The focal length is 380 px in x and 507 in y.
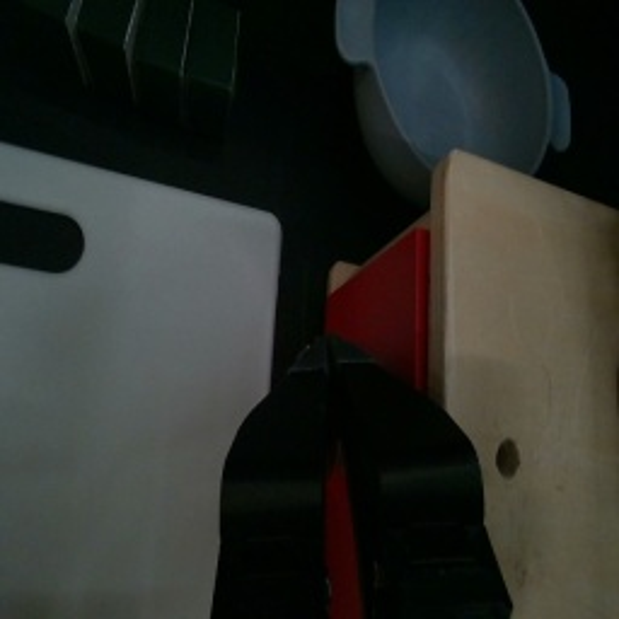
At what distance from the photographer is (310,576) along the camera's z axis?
2.60 inches

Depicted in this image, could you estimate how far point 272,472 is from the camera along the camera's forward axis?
0.072 meters

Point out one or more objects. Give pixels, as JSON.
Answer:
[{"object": "blue-grey bowl", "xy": [453, 88]}]

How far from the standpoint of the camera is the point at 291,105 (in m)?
0.246

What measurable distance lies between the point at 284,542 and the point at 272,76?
22.9 centimetres

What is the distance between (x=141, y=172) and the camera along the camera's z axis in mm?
211

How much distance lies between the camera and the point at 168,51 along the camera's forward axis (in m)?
0.188

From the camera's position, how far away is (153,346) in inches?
7.97

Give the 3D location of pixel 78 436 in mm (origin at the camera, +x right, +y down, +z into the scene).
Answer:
(-113, 47, 185)

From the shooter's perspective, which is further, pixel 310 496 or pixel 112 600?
pixel 112 600

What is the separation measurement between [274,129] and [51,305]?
146mm

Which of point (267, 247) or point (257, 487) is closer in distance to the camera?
point (257, 487)

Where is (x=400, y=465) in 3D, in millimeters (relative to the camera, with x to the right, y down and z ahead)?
(18, 22, 72)

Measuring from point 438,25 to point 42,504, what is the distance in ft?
1.071

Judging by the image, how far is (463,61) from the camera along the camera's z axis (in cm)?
27.6

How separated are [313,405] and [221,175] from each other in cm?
16.0

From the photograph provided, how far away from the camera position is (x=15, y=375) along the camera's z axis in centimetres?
18.0
